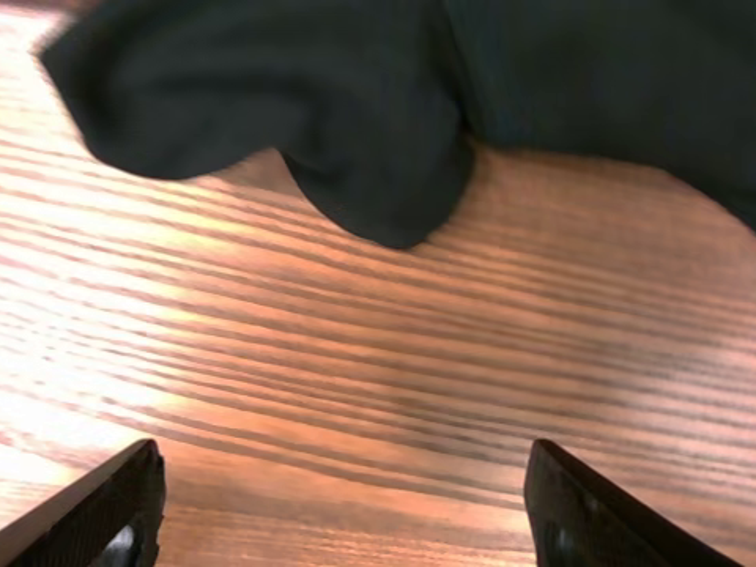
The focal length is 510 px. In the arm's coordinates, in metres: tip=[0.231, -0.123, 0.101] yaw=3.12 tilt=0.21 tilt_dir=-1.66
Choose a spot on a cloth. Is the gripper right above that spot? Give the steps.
Cloth: at (696, 87)
Going straight down, the gripper lands at: (342, 297)
Gap right in the picture ≈ 0.128 m
Gap up in the picture ≈ 0.082 m
Picture right, in the arm's axes = (cos(yaw), sin(yaw)) = (cos(3.12), sin(3.12)) = (-1.000, 0.022)
Picture up, in the arm's axes = (-sin(yaw), cos(yaw)) = (-0.022, -1.000)
Move = gap right × picture right + gap up × picture up = 0.128 × (-1.000, 0.022) + 0.082 × (-0.022, -1.000) = (-0.130, -0.079) m
Goal = tip + move = (0.231, -0.123) + (-0.130, -0.079) = (0.101, -0.202) m
Length of the move = √((-0.130)² + (-0.079)²) = 0.152 m
Lined up (within 0.02 m)? 0.152 ≥ 0.02, so no
